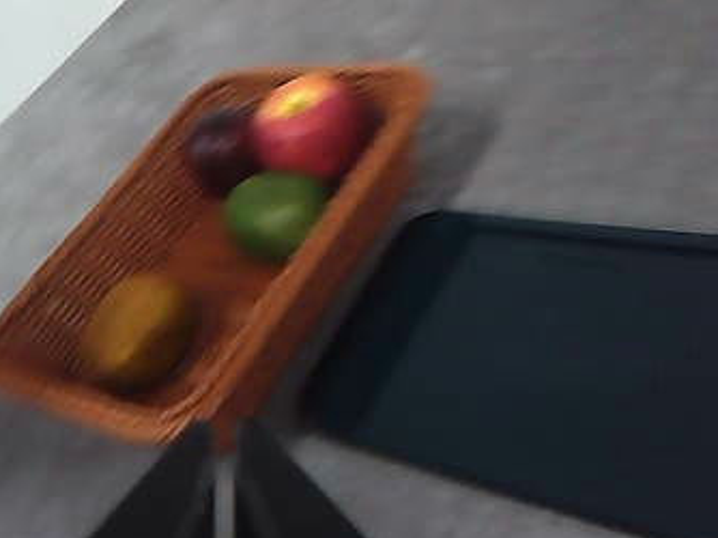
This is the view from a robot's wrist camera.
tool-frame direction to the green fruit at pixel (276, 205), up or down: Down.
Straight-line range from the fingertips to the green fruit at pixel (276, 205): 44.0cm.
